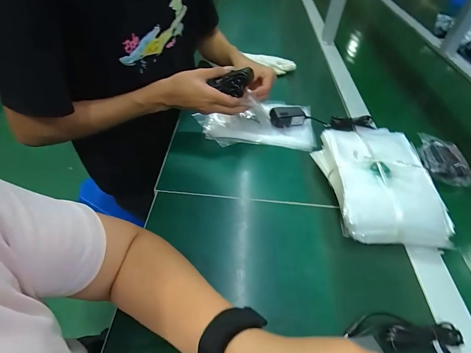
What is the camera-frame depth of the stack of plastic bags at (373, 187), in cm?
48.6
